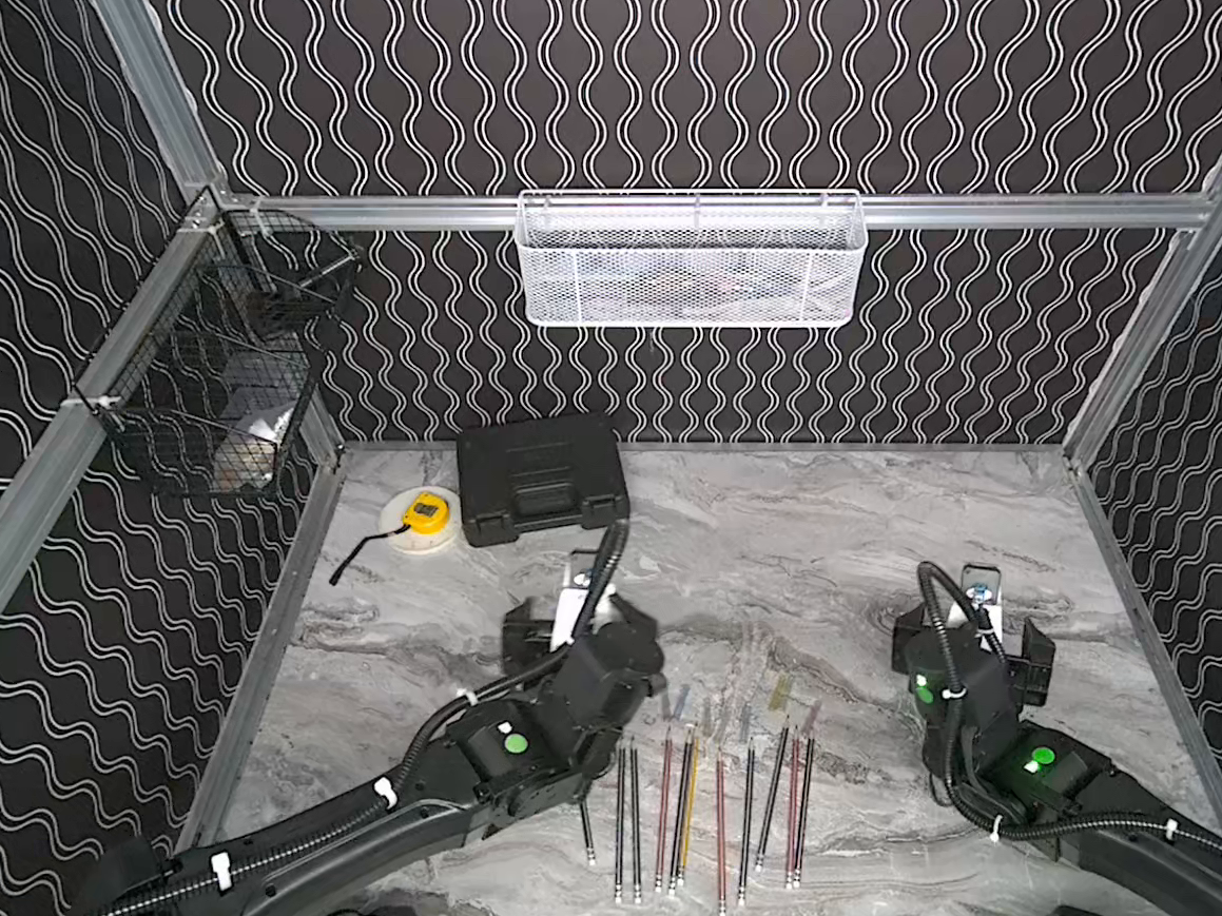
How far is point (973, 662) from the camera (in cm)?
59.8
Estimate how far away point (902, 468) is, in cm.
120.9
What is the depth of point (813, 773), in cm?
90.6
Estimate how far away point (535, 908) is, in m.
0.82
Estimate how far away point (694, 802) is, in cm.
88.6
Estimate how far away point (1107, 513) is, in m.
1.20
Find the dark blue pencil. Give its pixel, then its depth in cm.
(681, 802), 87.9 cm
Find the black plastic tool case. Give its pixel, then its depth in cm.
(513, 476), 111.8 cm
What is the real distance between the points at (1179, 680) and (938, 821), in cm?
42.6
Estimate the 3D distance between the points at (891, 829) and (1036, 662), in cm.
27.4
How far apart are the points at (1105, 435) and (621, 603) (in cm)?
93.0
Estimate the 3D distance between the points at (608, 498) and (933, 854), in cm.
59.0
